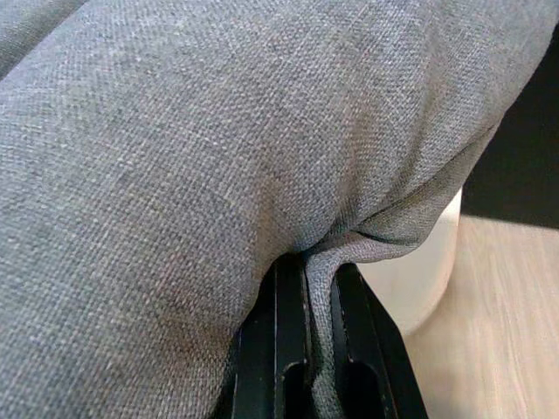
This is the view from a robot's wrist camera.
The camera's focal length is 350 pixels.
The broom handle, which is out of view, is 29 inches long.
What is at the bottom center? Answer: It is a pair of black gripper fingers.
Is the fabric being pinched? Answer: Yes, the fabric is being pinched.
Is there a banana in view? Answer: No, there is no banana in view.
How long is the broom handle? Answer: The broom handle is 29 inches long.
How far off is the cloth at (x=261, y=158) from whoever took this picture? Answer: 6.1 cm
